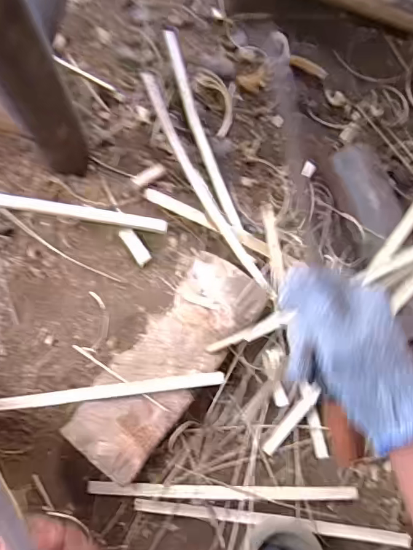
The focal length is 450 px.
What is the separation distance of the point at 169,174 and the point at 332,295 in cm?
39.5

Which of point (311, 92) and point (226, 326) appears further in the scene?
point (311, 92)

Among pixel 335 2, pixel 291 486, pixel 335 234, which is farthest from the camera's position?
pixel 335 2

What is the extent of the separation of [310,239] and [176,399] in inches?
11.33

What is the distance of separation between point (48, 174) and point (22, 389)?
0.967 feet

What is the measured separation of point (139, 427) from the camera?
0.528 metres

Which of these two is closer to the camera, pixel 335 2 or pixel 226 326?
pixel 226 326

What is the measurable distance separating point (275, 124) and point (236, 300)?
0.974ft

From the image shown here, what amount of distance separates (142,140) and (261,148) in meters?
0.172

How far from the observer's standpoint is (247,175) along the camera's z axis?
650 mm

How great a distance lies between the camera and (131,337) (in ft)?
1.941

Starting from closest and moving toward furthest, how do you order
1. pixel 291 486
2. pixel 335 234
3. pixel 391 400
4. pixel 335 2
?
1. pixel 391 400
2. pixel 291 486
3. pixel 335 234
4. pixel 335 2

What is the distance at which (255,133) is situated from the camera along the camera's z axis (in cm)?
67.9

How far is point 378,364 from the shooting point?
291 mm

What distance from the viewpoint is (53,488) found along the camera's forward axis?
1.732 feet

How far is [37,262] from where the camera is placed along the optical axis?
60.6cm

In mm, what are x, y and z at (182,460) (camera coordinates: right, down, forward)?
(-30, 234, 540)

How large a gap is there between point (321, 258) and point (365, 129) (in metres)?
0.226

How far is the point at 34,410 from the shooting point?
0.549 meters

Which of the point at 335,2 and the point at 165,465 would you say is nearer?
the point at 165,465

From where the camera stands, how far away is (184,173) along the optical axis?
63.6cm

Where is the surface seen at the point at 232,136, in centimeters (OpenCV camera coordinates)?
(3.8, -19.8, 66.8)

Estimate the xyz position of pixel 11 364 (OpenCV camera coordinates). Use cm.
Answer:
(-25.1, 11.8, 57.5)
